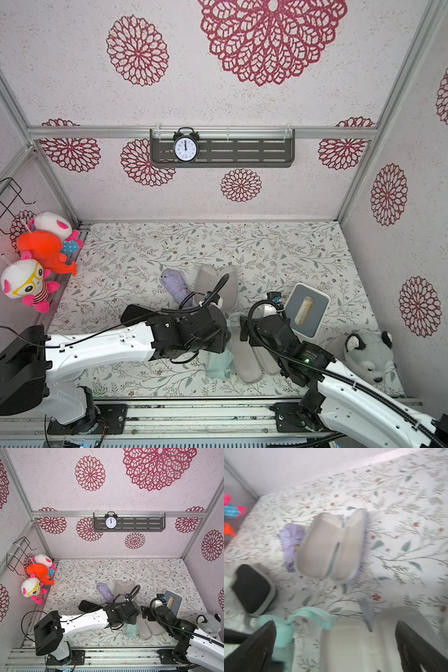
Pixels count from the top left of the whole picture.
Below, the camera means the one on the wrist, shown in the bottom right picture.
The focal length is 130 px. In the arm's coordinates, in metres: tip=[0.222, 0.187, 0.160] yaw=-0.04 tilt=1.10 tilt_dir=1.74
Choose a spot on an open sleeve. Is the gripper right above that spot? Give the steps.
Open sleeve: at (358, 641)
Where the gripper would land: (370, 640)
Gap right in the image ≈ -0.022 m
Gap up in the image ≈ -0.002 m
Image right, in the arm's axes = (cos(yaw), sin(yaw)) = (cos(-0.04), sin(-0.04)) = (0.999, -0.040)
Image up, in the arm's axes = (-sin(yaw), cos(yaw)) = (0.040, 0.999)
Move = gap right × image right + gap up × image up = -0.022 × (0.999, -0.040) + (-0.002) × (0.040, 0.999) = (-0.022, -0.001) m
Goal = tip + move = (0.222, 0.187) + (-0.022, -0.001) = (0.200, 0.186) m
Distance to move = √((-0.022)² + (-0.001)²) = 0.022 m
Lined up (within 0.02 m)? 0.022 ≥ 0.02, so no
